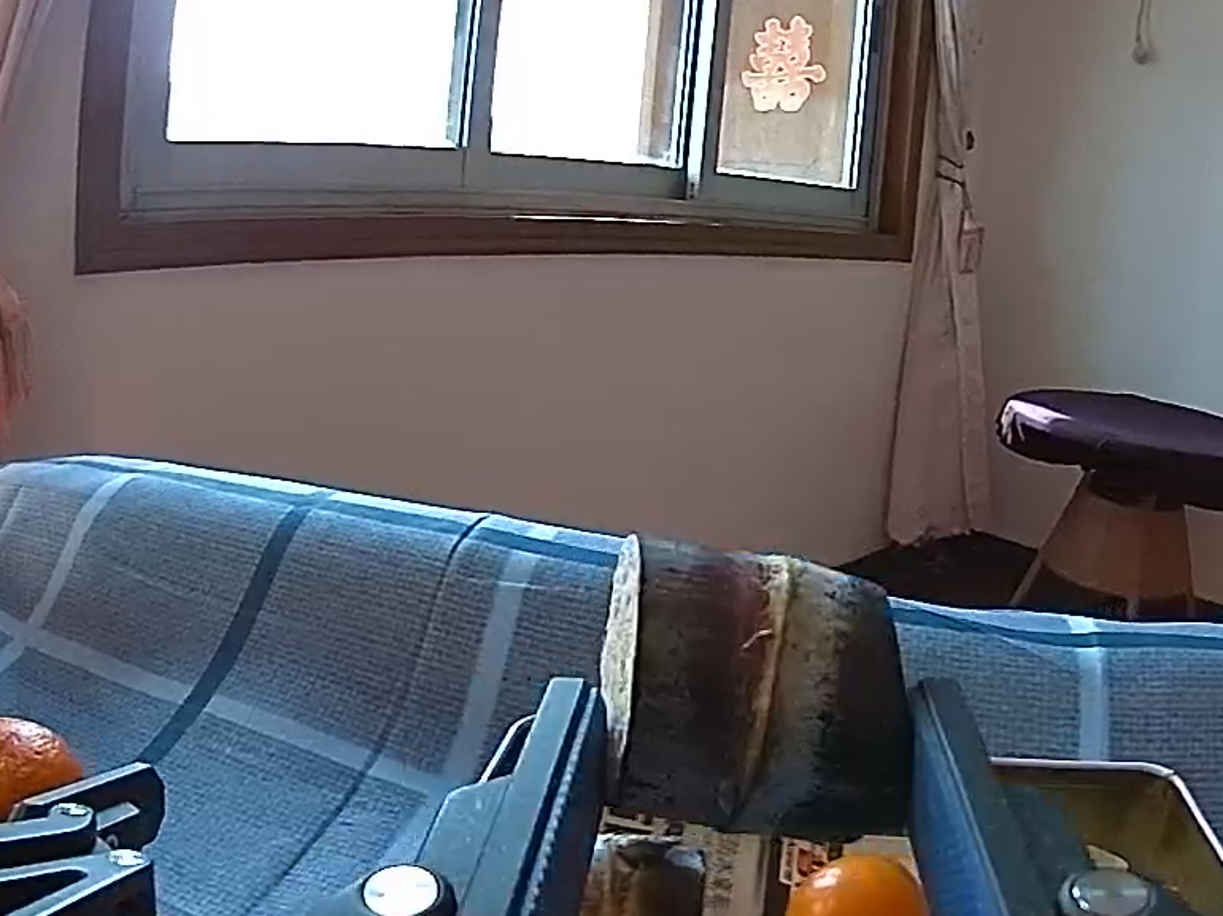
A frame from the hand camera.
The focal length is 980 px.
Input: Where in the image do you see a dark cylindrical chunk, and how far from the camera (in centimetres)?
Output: (760, 704), 11.3 cm
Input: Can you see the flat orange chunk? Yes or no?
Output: no
